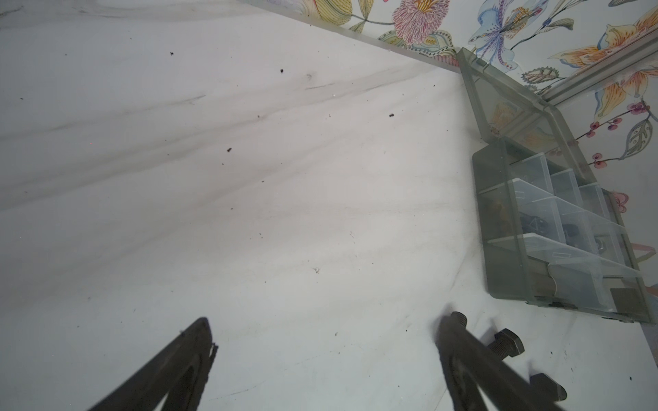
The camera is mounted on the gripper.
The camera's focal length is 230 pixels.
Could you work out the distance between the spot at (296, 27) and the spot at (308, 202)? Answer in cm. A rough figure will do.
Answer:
Looks like 21 cm.
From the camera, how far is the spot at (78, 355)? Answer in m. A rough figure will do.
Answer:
It's roughly 0.13 m from the lens.
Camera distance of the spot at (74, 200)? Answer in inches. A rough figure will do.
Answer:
Roughly 6 in.
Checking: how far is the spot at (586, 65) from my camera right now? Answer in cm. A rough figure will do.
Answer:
It's about 50 cm away.
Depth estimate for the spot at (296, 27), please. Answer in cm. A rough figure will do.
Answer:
I'd say 28 cm.
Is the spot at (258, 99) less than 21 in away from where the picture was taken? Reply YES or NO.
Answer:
YES
